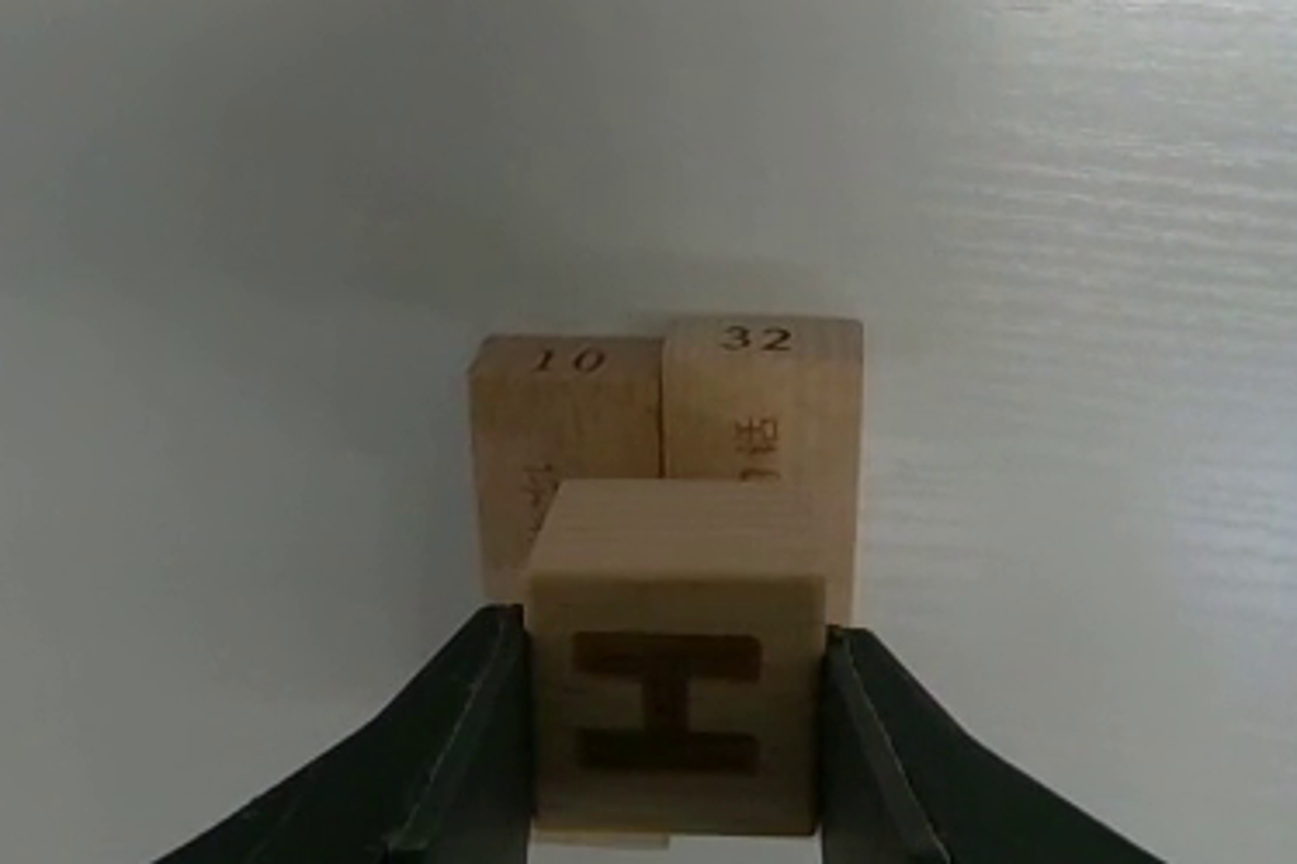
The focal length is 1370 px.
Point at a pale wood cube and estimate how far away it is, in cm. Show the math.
Pixel: (674, 605)
Endpoints: (674, 484), (674, 831)
Apparent size = 831 - 484 = 347 px
Actual size ≈ 3.6 cm
Distance = focal length · actual size / apparent size = 1370 · 3.6 / 347 = 14.2 cm
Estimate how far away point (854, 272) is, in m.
0.171
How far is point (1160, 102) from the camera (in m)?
0.160
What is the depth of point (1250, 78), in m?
0.158
